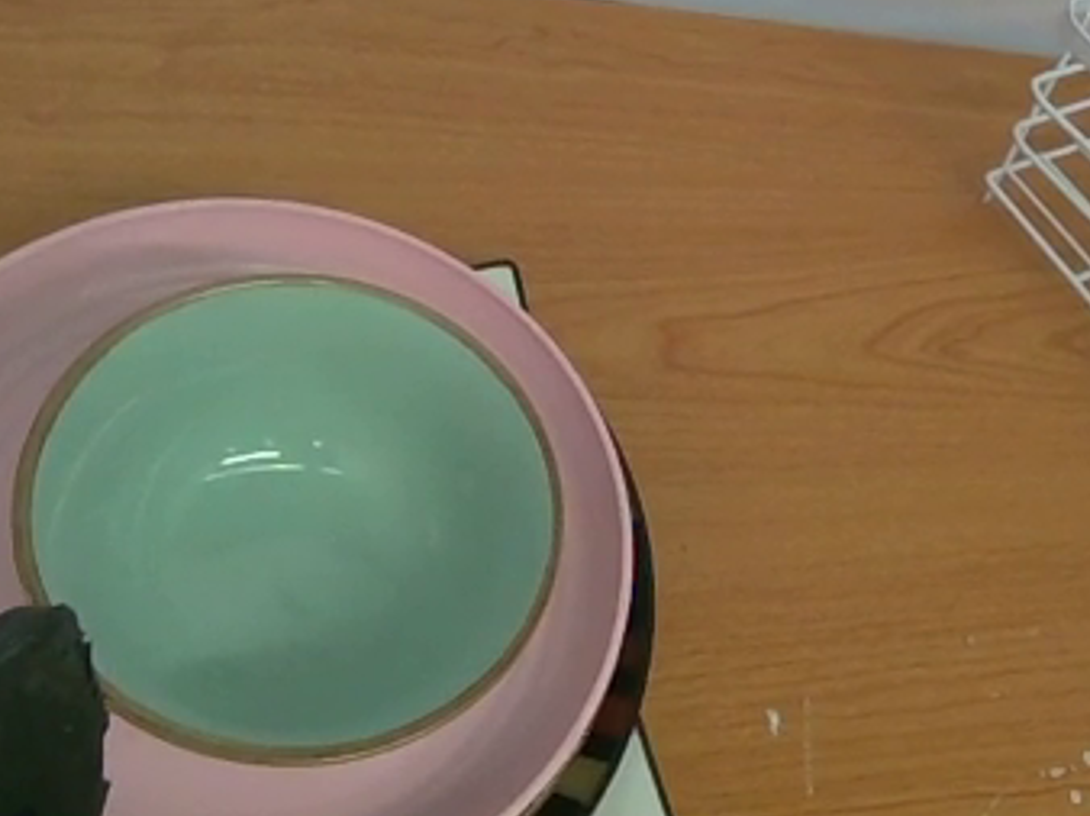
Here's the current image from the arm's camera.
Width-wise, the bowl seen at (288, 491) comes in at 116 millimeters.
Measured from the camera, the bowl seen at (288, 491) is 324 millimeters away.
